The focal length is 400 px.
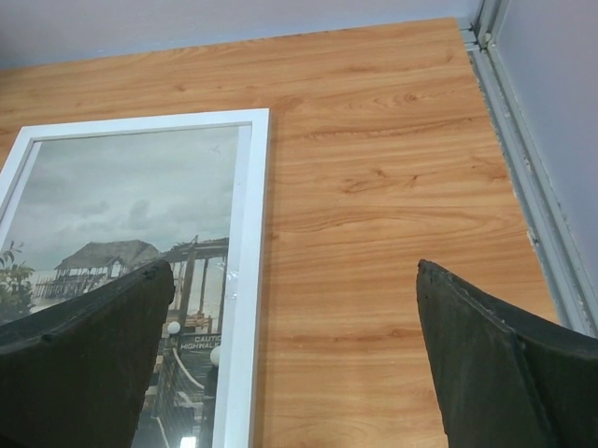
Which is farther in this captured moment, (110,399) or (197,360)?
(197,360)

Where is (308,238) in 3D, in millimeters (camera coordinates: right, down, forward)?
(11, 15, 426)

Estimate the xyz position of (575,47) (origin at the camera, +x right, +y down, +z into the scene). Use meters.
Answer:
(0.284, -0.182, 0.401)

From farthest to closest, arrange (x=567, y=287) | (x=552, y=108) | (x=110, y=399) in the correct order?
(x=552, y=108)
(x=567, y=287)
(x=110, y=399)

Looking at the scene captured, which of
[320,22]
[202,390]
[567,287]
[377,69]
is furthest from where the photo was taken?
[320,22]

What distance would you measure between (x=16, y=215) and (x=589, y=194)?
2.091 feet

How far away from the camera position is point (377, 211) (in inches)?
17.01

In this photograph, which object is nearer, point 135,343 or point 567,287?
point 135,343

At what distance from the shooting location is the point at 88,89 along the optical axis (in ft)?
1.92

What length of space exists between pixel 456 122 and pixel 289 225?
23.8 centimetres

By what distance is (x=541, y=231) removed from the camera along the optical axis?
1.368 feet

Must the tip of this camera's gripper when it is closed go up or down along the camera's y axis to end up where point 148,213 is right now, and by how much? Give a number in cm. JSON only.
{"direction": "up", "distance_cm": 2.9}

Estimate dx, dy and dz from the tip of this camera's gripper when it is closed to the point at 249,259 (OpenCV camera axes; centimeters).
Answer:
(-4.6, 1.8, 25.5)

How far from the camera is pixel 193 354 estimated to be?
14.74 inches

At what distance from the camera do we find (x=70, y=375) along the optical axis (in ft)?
0.29

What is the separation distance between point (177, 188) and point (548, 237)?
41.1cm

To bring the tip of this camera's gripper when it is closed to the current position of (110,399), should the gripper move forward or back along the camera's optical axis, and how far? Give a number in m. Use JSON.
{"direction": "back", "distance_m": 0.045}

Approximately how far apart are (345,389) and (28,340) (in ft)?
1.03

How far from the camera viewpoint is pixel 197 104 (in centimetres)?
54.5

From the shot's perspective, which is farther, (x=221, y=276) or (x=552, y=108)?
(x=552, y=108)

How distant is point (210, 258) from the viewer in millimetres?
420

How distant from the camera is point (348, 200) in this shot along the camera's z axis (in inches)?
17.42

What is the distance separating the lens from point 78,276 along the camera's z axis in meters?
0.43

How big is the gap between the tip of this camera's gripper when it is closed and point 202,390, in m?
0.26

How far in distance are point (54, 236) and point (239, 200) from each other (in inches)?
8.46

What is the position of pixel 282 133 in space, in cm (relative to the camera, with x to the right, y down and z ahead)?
(-2.0, -11.4, 50.1)

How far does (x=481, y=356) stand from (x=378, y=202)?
1.165 feet
